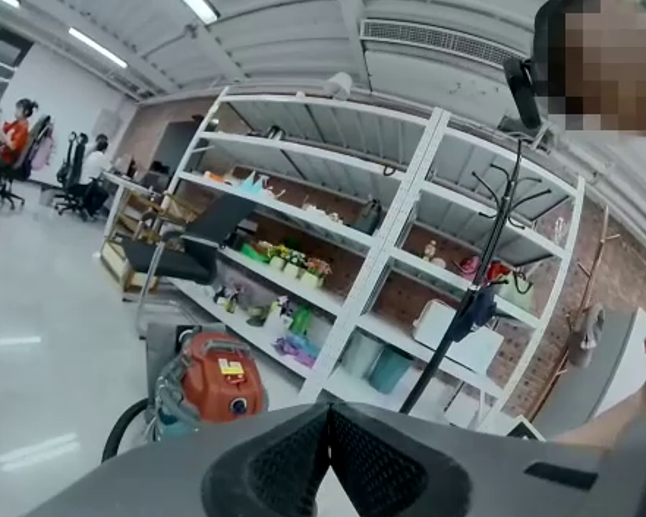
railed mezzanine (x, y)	Railed mezzanine not visible
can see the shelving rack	1
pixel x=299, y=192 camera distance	2.20 metres
